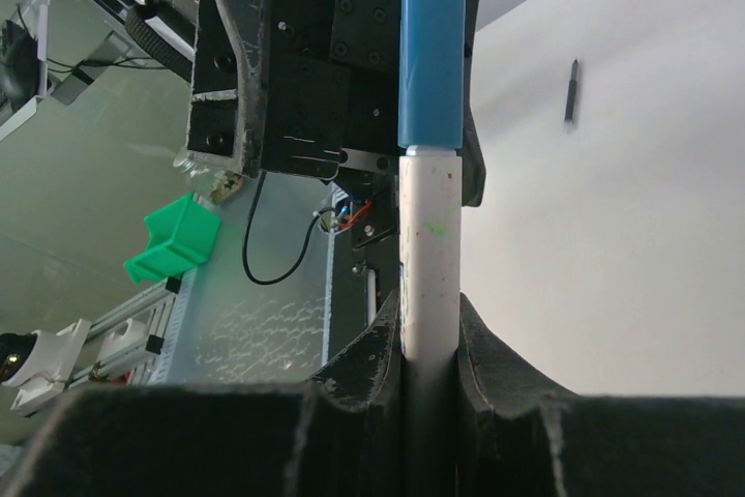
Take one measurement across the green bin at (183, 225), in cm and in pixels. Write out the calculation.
Actual span ≈ 18.4 cm
Edge pixels: (124, 267), (216, 216)
Span in pixels = √((216 − 124)² + (267 − 216)²) = 105 px
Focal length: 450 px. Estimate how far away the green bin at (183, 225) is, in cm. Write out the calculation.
Depth = focal length × actual span / span in pixels = 450 × 18.4 / 105 = 78.9 cm
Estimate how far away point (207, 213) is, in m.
0.848
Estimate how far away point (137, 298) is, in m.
0.865
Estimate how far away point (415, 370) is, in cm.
8.8
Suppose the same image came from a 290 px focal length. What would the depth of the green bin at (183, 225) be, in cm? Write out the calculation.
Depth = focal length × actual span / span in pixels = 290 × 18.4 / 105 = 50.8 cm
